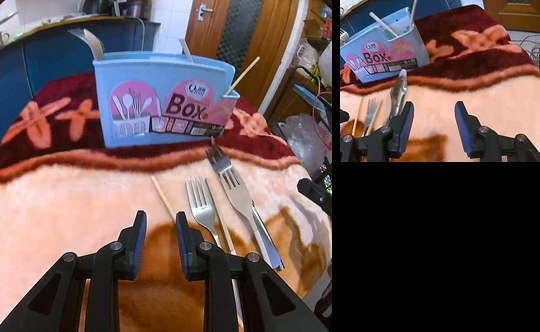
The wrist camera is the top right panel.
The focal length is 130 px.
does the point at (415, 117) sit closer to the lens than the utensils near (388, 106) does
Yes

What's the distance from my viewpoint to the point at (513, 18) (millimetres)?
1108 millimetres

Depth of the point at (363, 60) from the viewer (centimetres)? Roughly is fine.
24 centimetres

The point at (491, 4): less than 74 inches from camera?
Yes

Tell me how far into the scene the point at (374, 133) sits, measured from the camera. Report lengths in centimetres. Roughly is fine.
7 centimetres

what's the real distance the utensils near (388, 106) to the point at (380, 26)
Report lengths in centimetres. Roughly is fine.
18 centimetres

